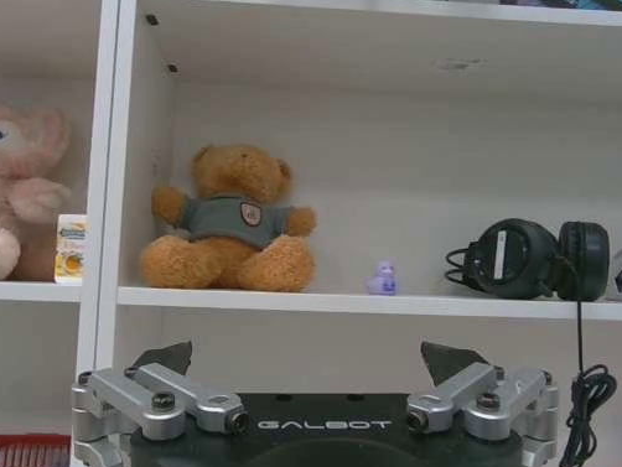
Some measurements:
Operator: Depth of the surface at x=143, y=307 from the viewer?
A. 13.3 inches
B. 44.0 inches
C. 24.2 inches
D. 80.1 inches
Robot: C
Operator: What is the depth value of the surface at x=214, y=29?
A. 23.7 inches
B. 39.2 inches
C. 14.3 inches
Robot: A
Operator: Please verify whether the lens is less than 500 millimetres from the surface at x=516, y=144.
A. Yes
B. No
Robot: B
